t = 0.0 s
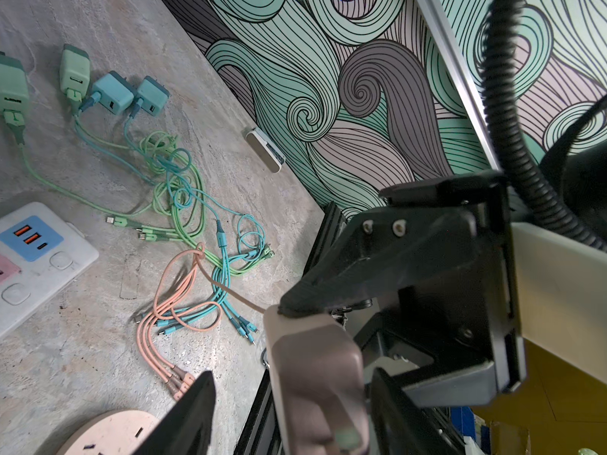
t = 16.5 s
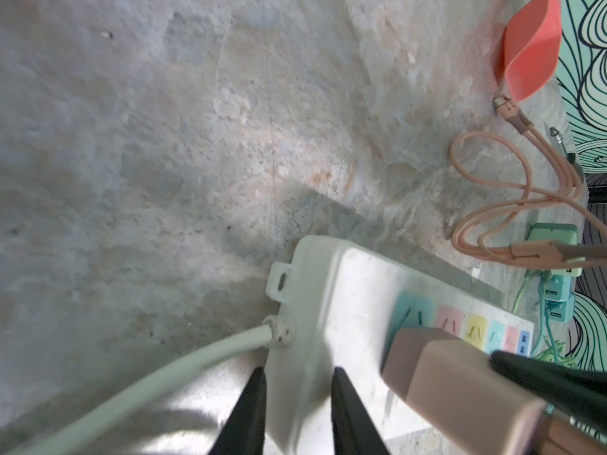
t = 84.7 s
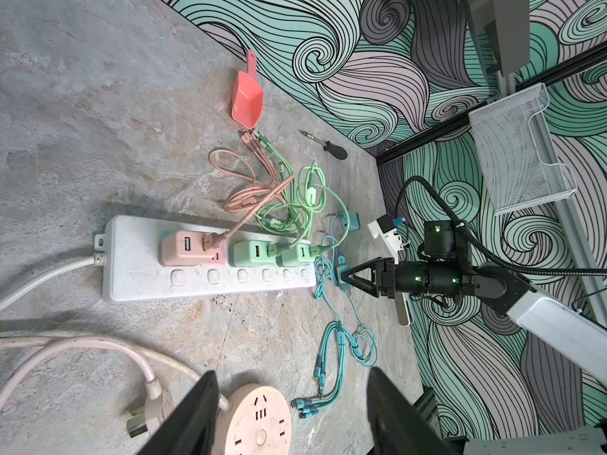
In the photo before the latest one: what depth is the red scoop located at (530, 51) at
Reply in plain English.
It's about 24.5 cm away.
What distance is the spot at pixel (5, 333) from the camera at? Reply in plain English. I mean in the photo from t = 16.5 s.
About 6.3 cm from the camera.
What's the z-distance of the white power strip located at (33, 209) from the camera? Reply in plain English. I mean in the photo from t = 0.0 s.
Its depth is about 24.8 cm.
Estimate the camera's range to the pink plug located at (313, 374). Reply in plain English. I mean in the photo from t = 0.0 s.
Looks like 7.4 cm.
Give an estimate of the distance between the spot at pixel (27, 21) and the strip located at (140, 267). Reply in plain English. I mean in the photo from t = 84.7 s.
About 26.0 cm apart.
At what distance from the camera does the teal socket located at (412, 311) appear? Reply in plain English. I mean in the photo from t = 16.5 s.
Approximately 12.6 cm.
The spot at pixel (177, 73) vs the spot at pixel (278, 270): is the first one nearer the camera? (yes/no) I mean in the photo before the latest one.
yes
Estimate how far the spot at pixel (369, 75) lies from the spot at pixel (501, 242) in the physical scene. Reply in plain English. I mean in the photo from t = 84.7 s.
approx 55.3 cm
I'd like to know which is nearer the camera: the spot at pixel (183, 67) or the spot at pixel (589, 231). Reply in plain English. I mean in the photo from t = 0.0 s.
It looks like the spot at pixel (589, 231) is nearer.
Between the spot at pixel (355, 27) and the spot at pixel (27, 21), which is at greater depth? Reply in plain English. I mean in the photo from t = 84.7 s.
It's the spot at pixel (355, 27).
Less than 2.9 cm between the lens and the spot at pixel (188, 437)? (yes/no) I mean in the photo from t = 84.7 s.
no
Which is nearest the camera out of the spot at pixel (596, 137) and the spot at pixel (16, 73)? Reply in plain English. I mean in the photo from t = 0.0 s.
Going with the spot at pixel (16, 73).
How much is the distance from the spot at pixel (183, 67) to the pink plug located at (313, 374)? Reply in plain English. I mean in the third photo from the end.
I'd say 62.3 cm.
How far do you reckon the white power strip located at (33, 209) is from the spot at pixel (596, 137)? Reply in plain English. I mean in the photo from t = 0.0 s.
92.9 cm
